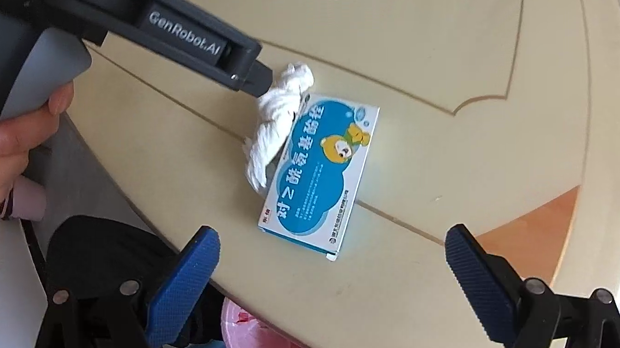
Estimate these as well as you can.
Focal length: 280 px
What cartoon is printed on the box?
A yellow cartoon animal with a white face is printed on it.

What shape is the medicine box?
It is a flat rectangular box.

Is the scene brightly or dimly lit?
Fairly brightly lit

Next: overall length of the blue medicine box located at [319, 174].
approx. 0.108 meters

